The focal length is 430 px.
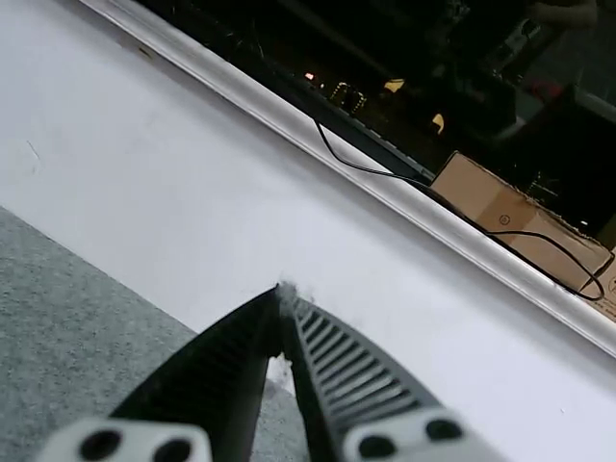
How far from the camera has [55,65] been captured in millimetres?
478

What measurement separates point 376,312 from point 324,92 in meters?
0.27

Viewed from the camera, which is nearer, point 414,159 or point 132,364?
point 132,364

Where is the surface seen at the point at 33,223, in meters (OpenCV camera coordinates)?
(-0.314, -0.009, 0.498)

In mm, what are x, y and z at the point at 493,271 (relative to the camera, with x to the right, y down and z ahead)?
(194, 42, 456)

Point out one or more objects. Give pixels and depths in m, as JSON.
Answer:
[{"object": "white wall", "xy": [145, 173], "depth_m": 0.486}]

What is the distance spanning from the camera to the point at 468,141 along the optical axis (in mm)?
550

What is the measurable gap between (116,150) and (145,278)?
0.483 feet

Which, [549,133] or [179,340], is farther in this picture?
[549,133]

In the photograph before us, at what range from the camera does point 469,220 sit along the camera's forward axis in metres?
0.47

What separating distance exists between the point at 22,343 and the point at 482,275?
0.44m

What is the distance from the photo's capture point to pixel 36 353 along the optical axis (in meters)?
0.33

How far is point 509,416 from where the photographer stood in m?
0.50

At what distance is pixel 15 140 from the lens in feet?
1.60

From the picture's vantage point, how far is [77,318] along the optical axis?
0.40 meters

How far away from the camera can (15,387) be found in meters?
0.29

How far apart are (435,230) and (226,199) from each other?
23.0 cm
